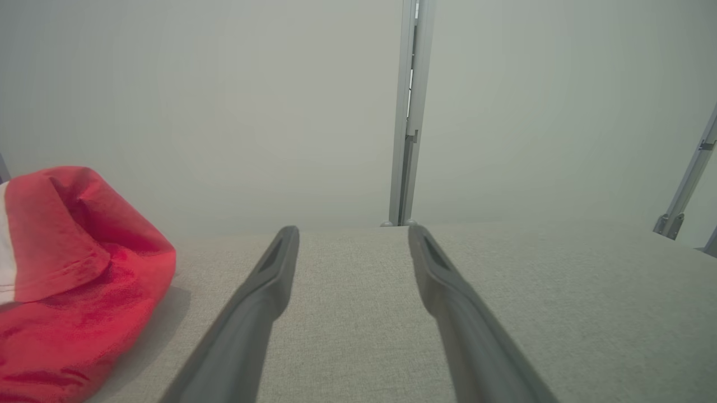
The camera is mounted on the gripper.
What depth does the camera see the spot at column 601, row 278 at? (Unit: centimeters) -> About 34.4 cm from the camera.
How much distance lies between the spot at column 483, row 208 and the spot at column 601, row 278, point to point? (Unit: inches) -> The distance is about 19.5 in.
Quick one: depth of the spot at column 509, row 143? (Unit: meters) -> The camera is 0.759 m from the spot at column 509, row 143.
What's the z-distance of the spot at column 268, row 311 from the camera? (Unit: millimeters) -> It's about 76 mm away.
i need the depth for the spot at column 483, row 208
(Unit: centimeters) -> The depth is 83.0 cm.
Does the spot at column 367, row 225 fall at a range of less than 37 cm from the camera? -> no
